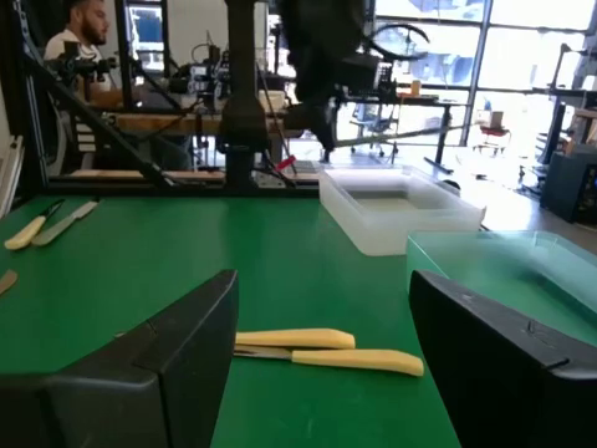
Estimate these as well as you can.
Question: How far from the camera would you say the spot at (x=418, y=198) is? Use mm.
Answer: Roughly 765 mm.

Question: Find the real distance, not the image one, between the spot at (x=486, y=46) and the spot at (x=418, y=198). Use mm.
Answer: My estimate is 3909 mm.

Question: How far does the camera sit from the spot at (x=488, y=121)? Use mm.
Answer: I'd say 4108 mm.

